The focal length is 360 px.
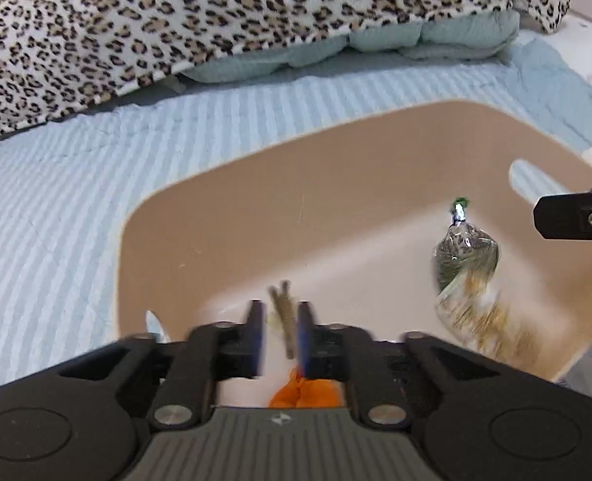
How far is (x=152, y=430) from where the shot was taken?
0.186 ft

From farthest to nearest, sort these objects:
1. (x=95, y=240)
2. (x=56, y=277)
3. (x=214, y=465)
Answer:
1. (x=95, y=240)
2. (x=56, y=277)
3. (x=214, y=465)

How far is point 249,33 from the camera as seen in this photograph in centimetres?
48.9

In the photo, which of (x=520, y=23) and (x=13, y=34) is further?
(x=520, y=23)

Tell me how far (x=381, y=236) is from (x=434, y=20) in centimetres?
46.3

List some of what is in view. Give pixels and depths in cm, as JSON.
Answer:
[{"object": "floral scrunchie", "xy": [481, 308], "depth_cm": 25.2}, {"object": "beige plastic basket", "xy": [231, 195], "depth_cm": 23.4}, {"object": "metal hair clip", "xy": [285, 318], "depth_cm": 26.6}, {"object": "leopard-print blanket", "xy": [231, 1], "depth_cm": 44.3}]

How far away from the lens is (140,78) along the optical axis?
0.505 metres

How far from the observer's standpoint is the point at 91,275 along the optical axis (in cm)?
29.6

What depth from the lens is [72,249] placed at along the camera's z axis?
12.49 inches

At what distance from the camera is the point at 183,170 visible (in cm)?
40.2

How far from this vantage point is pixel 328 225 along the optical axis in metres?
0.284

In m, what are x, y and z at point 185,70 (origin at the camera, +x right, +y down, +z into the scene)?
(-0.181, -0.278, 0.533)

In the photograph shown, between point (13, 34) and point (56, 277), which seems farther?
point (13, 34)

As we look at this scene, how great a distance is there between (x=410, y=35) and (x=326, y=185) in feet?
1.602

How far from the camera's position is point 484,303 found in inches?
10.00

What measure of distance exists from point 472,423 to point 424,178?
0.268 meters

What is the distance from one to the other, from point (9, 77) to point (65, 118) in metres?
0.149

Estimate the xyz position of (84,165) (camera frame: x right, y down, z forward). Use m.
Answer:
(-0.288, -0.099, 0.428)
